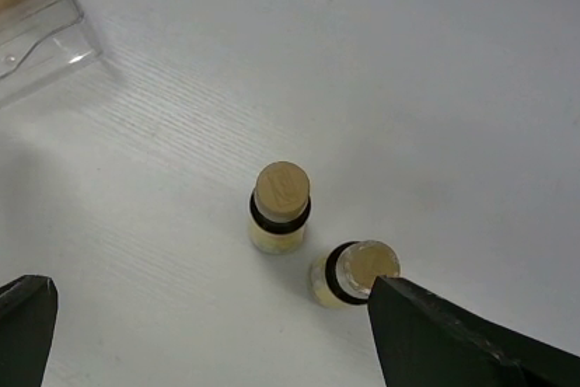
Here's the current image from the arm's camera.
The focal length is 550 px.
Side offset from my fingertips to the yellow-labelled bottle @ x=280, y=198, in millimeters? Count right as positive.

35

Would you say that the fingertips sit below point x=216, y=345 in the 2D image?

no

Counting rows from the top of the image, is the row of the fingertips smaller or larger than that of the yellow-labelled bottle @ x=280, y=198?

larger

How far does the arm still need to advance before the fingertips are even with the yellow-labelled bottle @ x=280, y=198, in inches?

4.2

